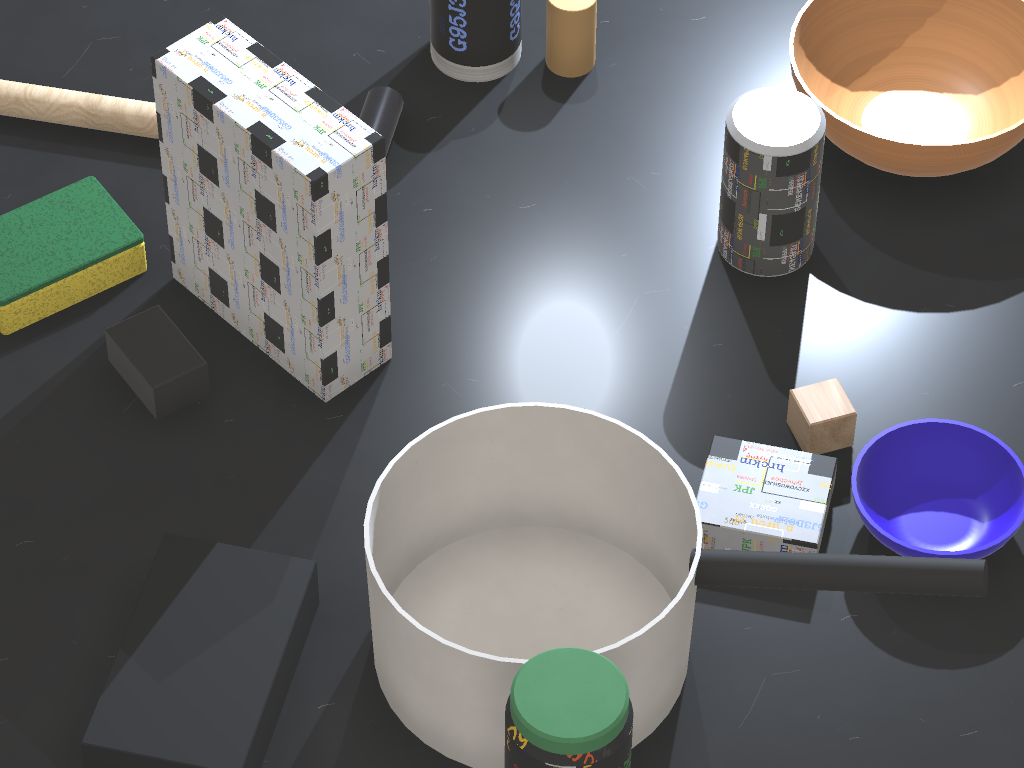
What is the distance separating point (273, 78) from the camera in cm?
207.6

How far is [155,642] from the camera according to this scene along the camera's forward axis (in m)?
1.978

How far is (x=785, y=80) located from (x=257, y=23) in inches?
15.26

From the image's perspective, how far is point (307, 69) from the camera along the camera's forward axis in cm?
238.1

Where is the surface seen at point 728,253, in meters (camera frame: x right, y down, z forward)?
(0.147, -0.089, 2.240)

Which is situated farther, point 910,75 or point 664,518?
point 910,75

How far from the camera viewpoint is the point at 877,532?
2.050 metres

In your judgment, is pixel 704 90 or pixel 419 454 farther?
pixel 704 90

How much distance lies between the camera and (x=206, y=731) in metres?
1.934

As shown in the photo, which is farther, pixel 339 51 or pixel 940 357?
pixel 339 51

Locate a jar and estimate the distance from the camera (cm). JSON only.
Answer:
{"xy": [568, 713], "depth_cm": 182.1}

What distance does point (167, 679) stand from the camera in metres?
1.959

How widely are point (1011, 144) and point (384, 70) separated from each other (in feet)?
1.493

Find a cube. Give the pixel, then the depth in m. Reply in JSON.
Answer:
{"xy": [821, 417], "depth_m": 2.114}

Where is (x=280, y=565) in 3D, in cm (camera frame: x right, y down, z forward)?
(-14.2, 11.1, 201.8)

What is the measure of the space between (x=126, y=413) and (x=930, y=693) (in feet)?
1.821

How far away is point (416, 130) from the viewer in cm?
233.8

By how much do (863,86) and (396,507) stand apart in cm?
55.9

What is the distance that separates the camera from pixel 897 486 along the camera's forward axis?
2.111m
